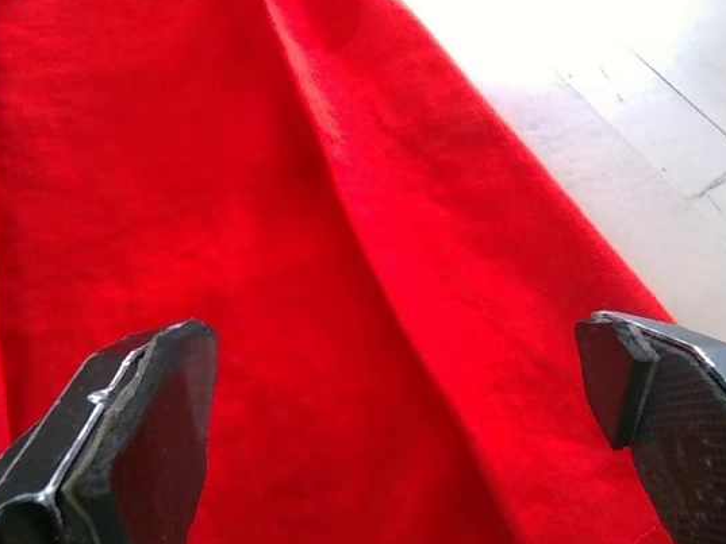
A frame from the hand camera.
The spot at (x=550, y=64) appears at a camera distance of 19.2 centimetres.
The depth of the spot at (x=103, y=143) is 15.8 centimetres.
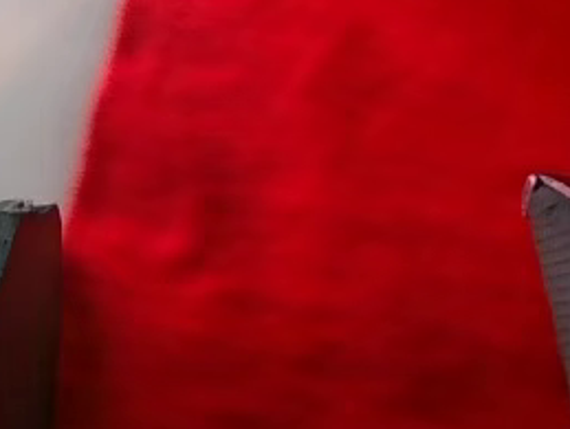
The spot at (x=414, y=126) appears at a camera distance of 11.2 centimetres.
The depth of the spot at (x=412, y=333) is 9.9 centimetres.
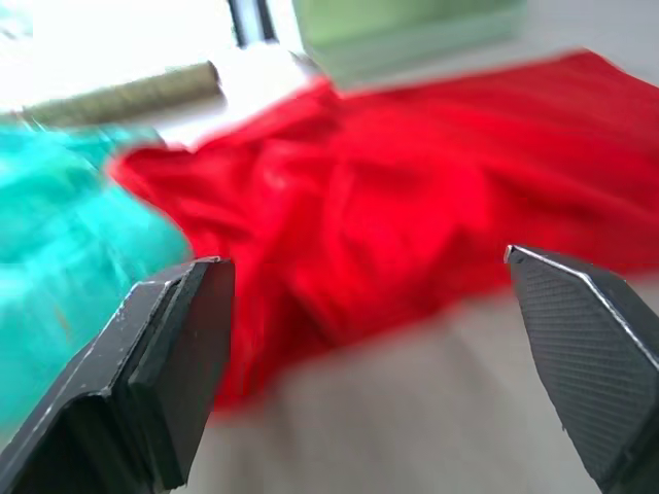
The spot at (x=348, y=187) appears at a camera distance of 19.6 centimetres.
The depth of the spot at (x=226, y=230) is 18.3 centimetres.
